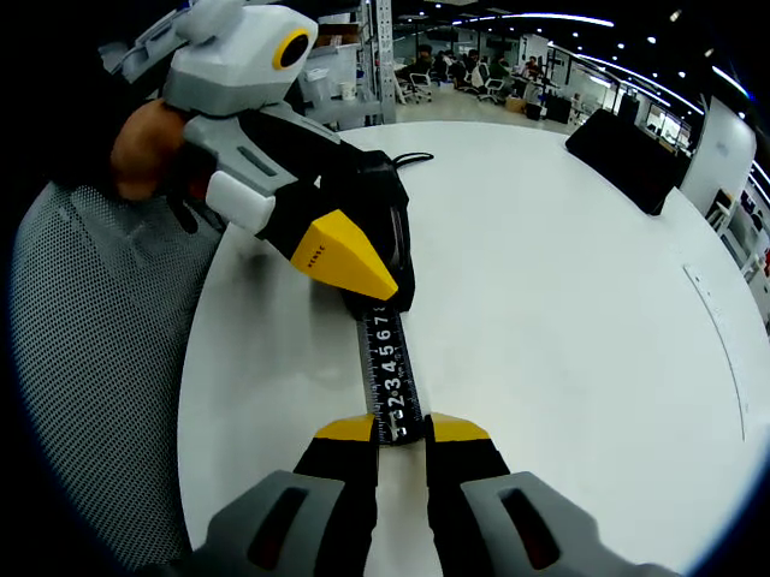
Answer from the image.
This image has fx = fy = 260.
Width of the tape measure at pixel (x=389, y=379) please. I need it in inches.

1.0 inches or so.

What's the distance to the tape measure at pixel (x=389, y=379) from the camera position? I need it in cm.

Its depth is about 12.2 centimetres.

